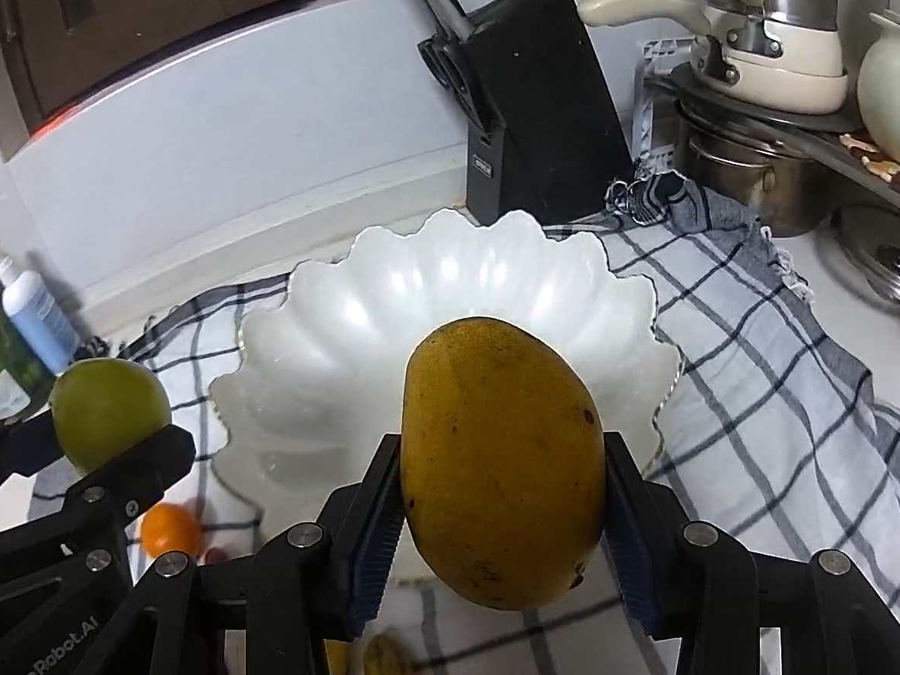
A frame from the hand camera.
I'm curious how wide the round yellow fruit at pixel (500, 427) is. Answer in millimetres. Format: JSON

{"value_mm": 44}

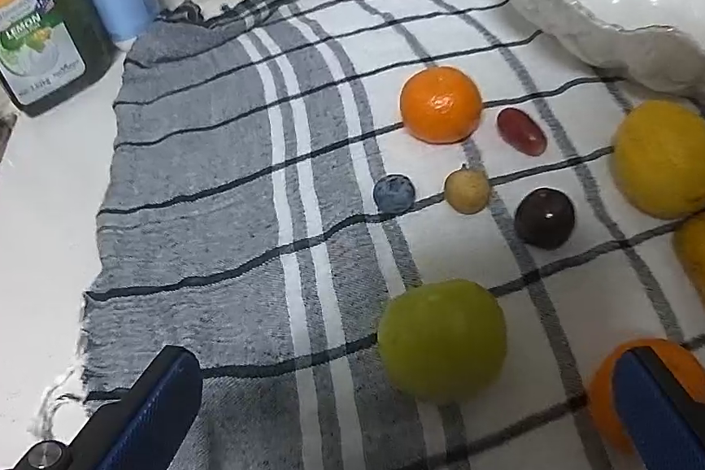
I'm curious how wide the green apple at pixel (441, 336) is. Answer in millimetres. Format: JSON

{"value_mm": 46}

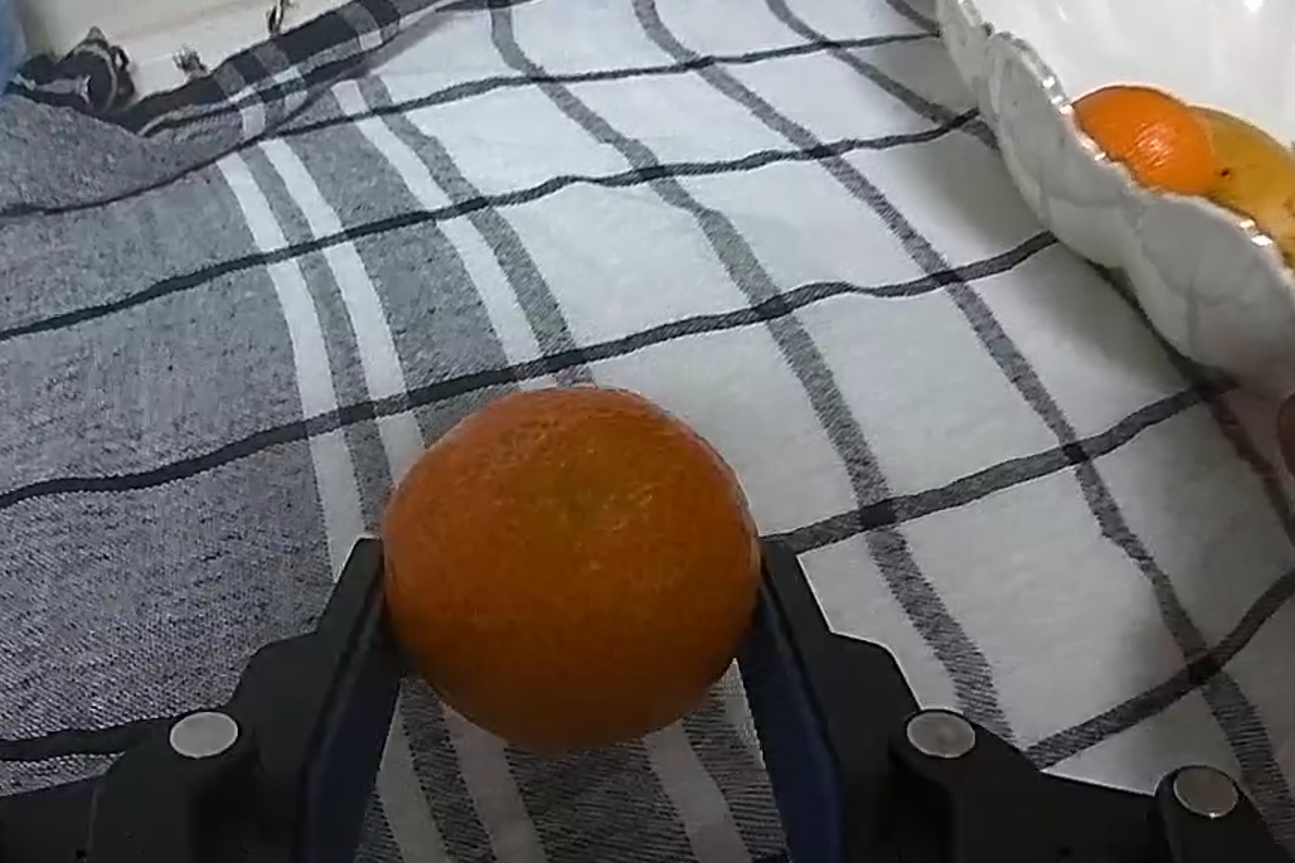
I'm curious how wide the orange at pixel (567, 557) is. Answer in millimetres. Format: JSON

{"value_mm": 42}

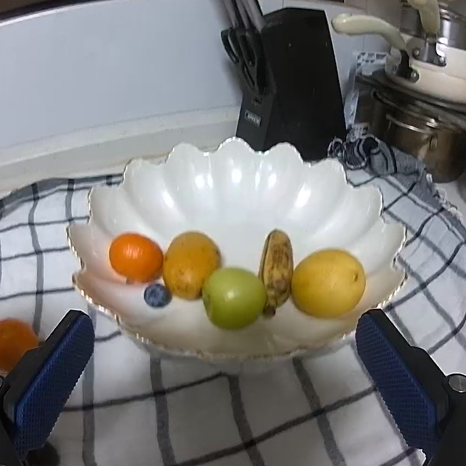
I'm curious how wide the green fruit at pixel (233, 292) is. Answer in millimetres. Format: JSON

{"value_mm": 46}

